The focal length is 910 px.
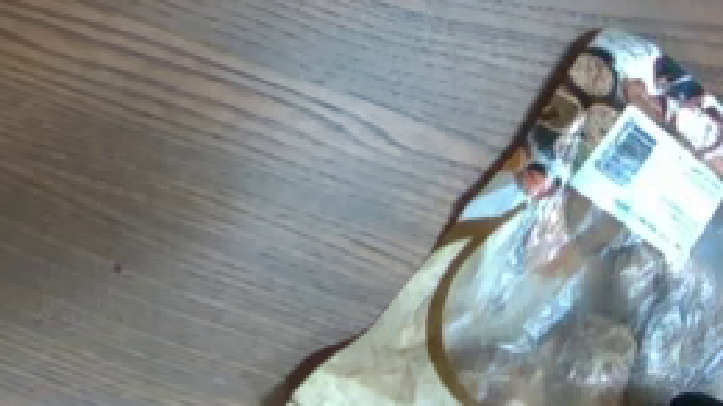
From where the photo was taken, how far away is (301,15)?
14.38 inches

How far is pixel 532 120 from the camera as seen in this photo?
0.390 meters

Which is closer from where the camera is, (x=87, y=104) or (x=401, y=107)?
(x=87, y=104)

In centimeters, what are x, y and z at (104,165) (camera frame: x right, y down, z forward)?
(-10.5, -1.5, 35.9)

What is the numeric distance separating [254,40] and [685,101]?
0.171m

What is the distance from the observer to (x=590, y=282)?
374mm

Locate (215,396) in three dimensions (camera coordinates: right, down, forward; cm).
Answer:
(-6.2, 8.0, 38.2)

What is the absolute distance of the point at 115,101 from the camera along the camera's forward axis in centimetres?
35.6

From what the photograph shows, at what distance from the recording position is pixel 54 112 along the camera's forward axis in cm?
35.1

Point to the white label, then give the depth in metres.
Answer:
(629, 171), 0.370 metres

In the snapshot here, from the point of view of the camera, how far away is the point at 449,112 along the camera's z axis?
0.383 meters

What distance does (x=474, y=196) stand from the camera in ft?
1.280

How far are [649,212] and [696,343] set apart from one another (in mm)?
52

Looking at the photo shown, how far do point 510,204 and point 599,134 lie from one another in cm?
4.4

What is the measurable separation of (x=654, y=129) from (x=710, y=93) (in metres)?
0.048

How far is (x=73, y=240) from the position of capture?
1.184ft
